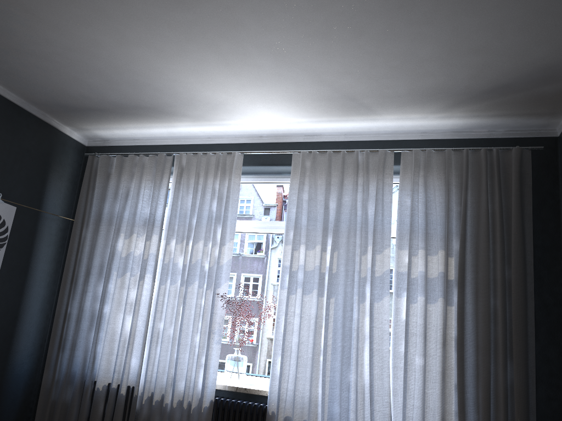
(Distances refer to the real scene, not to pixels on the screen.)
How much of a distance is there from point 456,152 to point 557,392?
183cm

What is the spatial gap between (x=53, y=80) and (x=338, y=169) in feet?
7.64

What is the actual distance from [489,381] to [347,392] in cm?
95

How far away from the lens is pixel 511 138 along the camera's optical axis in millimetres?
3824

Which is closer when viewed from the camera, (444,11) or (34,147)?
(444,11)

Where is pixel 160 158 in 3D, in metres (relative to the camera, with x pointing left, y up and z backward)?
(1.10, 0.54, -4.43)

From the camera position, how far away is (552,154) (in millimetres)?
3711

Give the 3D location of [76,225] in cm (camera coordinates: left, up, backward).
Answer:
(191, -7, -452)

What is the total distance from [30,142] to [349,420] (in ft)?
11.5

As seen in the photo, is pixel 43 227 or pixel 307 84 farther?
pixel 43 227

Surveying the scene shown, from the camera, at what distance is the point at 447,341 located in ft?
11.1

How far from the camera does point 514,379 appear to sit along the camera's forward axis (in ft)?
10.6

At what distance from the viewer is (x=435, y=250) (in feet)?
11.7

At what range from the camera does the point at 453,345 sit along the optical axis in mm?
3367

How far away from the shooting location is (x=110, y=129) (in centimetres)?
459

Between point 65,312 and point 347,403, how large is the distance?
2.60 meters

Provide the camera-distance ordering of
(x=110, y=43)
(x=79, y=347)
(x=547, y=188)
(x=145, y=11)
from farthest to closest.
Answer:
(x=79, y=347), (x=547, y=188), (x=110, y=43), (x=145, y=11)

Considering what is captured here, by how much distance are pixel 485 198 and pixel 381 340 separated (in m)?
1.28

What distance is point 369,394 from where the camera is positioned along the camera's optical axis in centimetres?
346

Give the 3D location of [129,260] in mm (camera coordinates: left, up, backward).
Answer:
(1344, -377, -4327)

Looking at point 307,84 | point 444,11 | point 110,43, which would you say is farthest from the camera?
point 307,84

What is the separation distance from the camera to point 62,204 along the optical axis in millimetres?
4668

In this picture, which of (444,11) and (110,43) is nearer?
(444,11)
